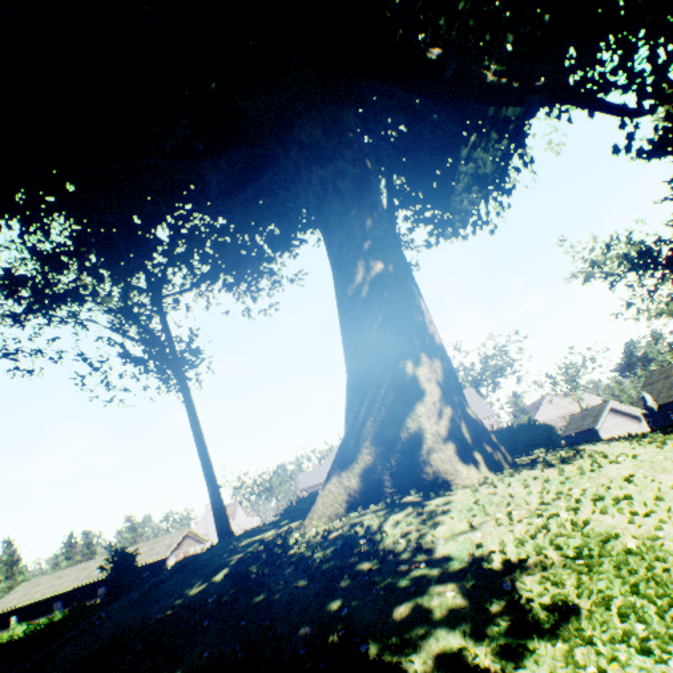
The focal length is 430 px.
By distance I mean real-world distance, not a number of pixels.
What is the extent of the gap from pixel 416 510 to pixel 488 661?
339 centimetres

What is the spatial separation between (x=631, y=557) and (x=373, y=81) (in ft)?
40.2

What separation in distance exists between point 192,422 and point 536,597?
19.3 metres

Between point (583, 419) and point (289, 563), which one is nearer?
point (289, 563)

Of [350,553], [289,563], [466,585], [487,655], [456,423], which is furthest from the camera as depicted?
[456,423]

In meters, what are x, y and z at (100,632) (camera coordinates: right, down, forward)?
(-5.47, 6.88, 9.45)

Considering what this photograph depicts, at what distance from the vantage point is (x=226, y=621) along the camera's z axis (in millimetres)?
6345

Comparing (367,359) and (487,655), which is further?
(367,359)

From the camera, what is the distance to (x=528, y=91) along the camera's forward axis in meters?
11.9

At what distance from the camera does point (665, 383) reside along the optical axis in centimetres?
5341

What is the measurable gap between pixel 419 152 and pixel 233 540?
14753 mm

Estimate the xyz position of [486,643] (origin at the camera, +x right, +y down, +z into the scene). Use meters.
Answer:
(1.42, 2.91, 3.87)

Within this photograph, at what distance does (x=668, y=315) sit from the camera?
7509 centimetres

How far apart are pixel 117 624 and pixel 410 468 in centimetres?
769

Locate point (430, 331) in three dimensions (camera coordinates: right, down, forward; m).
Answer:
(3.26, -0.12, 14.82)

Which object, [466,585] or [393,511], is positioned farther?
[393,511]

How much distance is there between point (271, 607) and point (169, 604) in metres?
3.96

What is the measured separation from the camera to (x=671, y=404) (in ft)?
165

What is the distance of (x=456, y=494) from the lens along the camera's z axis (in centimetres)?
742

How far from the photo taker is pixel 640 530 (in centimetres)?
464

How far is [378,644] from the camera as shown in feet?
14.3

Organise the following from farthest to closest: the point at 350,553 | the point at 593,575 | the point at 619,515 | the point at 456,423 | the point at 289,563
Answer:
the point at 456,423
the point at 289,563
the point at 350,553
the point at 619,515
the point at 593,575

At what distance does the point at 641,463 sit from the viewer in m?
6.55
